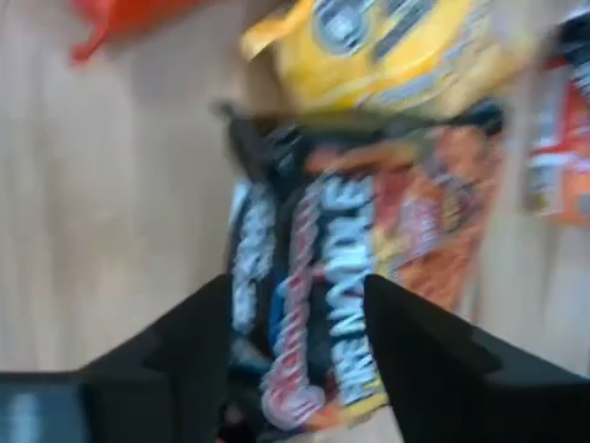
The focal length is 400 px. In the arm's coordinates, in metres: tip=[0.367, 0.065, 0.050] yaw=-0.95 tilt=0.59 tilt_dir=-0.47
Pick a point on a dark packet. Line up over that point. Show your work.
Dark packet: at (327, 247)
Where the gripper would land: (279, 284)
Error right in the picture ≈ 0.013 m
Error up in the picture ≈ 0.010 m
Picture right, in the arm's axes = (cos(yaw), sin(yaw)) = (cos(-0.95), sin(-0.95)) = (0.582, -0.813)
Picture up, in the arm's axes = (-sin(yaw), cos(yaw)) = (0.813, 0.582)
Move = error right × picture right + error up × picture up = 0.013 × (0.582, -0.813) + 0.010 × (0.813, 0.582) = (0.016, -0.005) m
Goal = tip + move = (0.367, 0.065) + (0.016, -0.005) = (0.383, 0.060) m
Length of the move = √(0.016² + (-0.005)²) = 0.017 m
Already lined up (within 0.02 m)? 0.017 < 0.02, so yes
